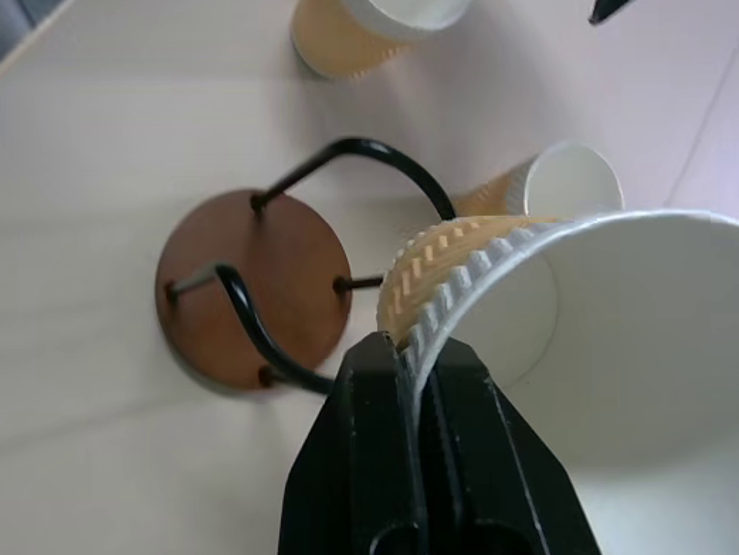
The straight-line distance between the point at (324, 222) and the pinched cup located at (560, 378) is 19.2 cm.
The straight-line distance between the point at (24, 503) and the point at (709, 429) is 26.7 cm.
The straight-line distance between the point at (33, 403) and the point at (670, 531) is 25.2 cm.
The straight-line distance between the point at (395, 70) and the point at (17, 447) is 29.5 cm.
Between the point at (33, 403) and the pinched cup located at (560, 378), the object deeper in the scene is the point at (33, 403).
